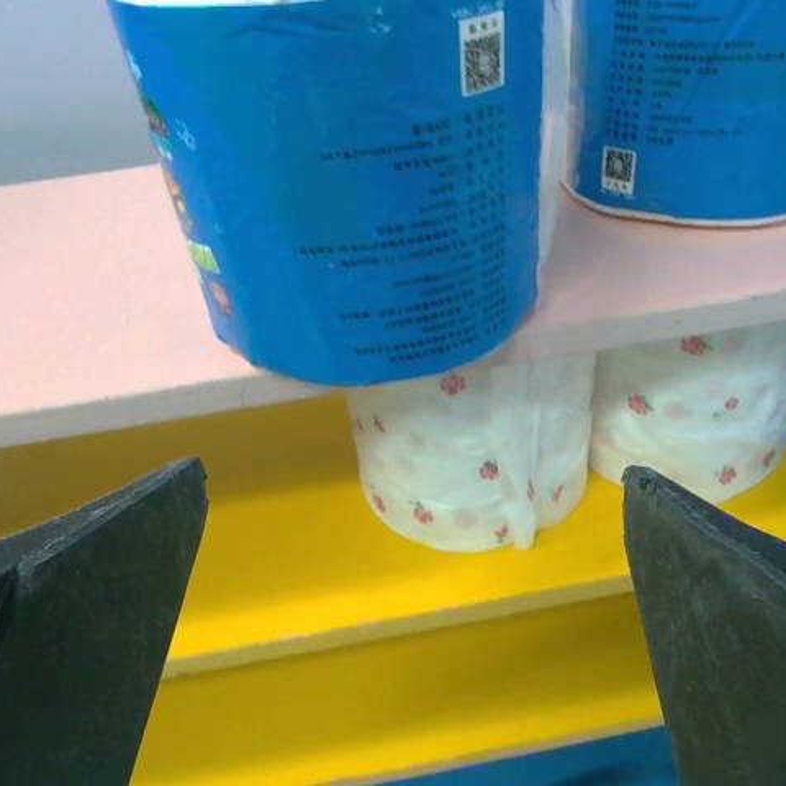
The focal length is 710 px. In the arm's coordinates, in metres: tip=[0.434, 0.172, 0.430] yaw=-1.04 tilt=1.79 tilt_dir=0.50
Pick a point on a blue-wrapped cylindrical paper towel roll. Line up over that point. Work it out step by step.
Blue-wrapped cylindrical paper towel roll: at (343, 110)
Spot straight below the gripper: (419, 535)
Offset right in the image: about -0.008 m
Offset up in the image: about 0.050 m
Image right, in the arm's axes = (cos(yaw), sin(yaw)) = (cos(-1.04), sin(-1.04)) = (0.506, -0.862)
Image up, in the arm's axes = (-sin(yaw), cos(yaw)) = (0.862, 0.506)
Move = offset right * image right + offset up * image up = -0.008 * (0.506, -0.862) + 0.050 * (0.862, 0.506) = (0.039, 0.032) m
Goal = tip + move = (0.434, 0.172) + (0.039, 0.032) = (0.473, 0.204) m
Distance to move = sqrt(0.039^2 + 0.032^2) = 0.050 m
Lined up before moving (within 0.02 m)? 0.050 >= 0.02, so no
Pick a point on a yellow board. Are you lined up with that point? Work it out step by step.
Yellow board: at (313, 582)
Spot straight below the gripper: (419, 535)
Offset right in the image: about -0.064 m
Offset up in the image: about 0.088 m (as if seen from straight overhead; perspective puts the point's pixel below the landing spot)
Image right, in the arm's axes = (cos(yaw), sin(yaw)) = (cos(-1.04), sin(-1.04)) = (0.506, -0.862)
Image up, in the arm's axes = (-sin(yaw), cos(yaw)) = (0.862, 0.506)
Move = offset right * image right + offset up * image up = -0.064 * (0.506, -0.862) + 0.088 * (0.862, 0.506) = (0.043, 0.100) m
Goal = tip + move = (0.434, 0.172) + (0.043, 0.100) = (0.477, 0.272) m
Distance to move = sqrt(0.043^2 + 0.100^2) = 0.109 m
Lined up (within 0.02 m)? 0.109 >= 0.02, so no
